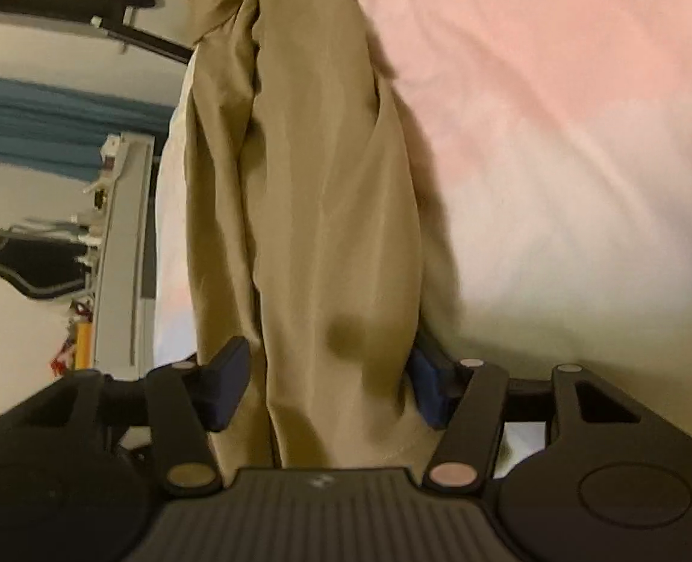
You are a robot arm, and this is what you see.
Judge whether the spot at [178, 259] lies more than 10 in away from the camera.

Yes.

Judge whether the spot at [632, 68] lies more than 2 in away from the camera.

Yes.

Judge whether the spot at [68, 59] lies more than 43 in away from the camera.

Yes.

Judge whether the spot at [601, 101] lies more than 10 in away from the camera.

No.

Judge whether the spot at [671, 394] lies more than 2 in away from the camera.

Yes.

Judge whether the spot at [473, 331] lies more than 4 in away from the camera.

Yes.

